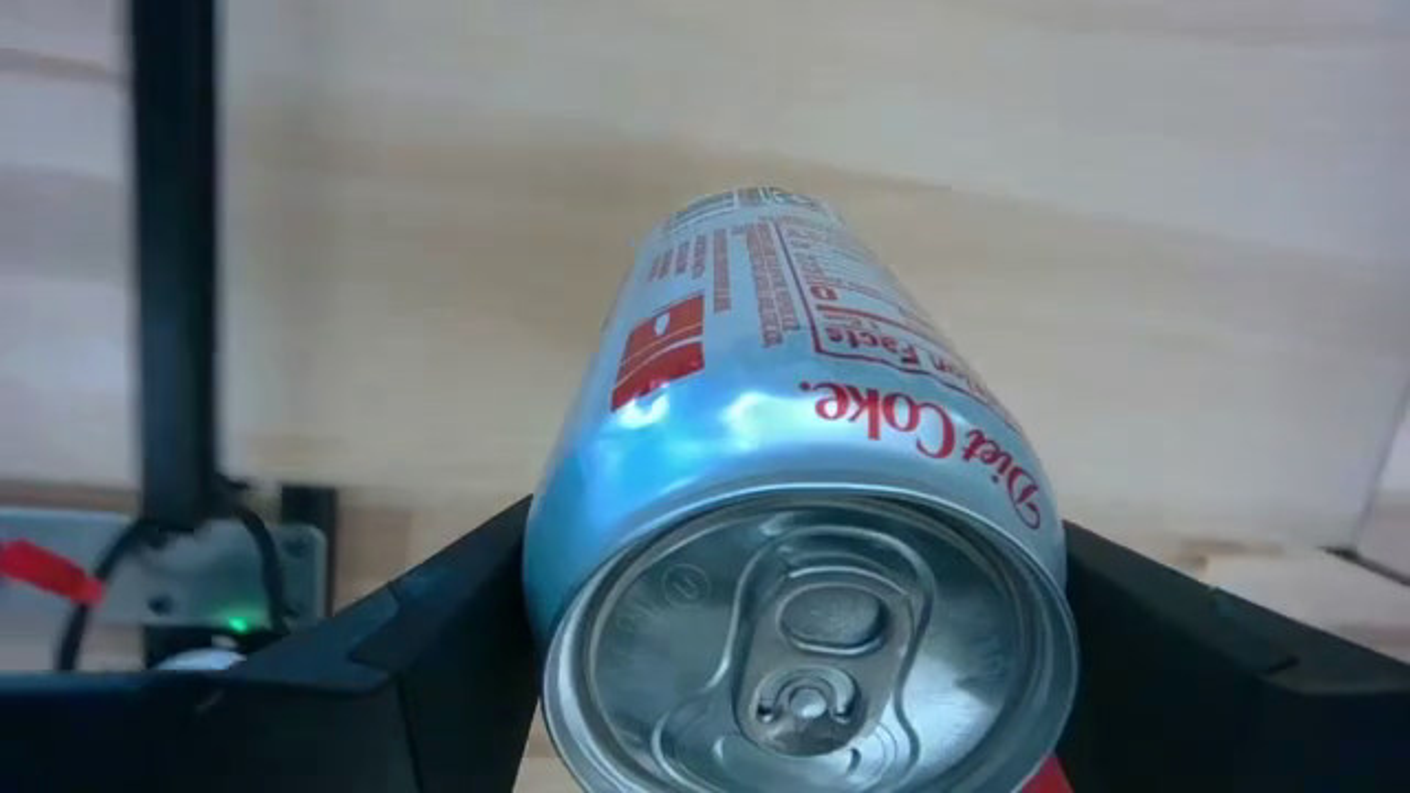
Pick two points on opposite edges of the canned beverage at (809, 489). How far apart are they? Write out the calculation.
Physical size ≈ 5.6 cm
Opposite edges: (538, 489), (1049, 489)
Apparent size = 1049 − 538 = 511 px
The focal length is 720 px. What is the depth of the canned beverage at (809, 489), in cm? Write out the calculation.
Depth = focal length × physical size / apparent size = 720 × 5.6 / 511 = 7.9 cm
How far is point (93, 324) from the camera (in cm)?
30.7
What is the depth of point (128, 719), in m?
0.035
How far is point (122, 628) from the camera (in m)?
0.327
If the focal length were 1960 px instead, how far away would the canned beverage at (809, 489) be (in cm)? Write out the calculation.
Depth = focal length × physical size / apparent size = 1960 × 5.6 / 511 = 21.5 cm
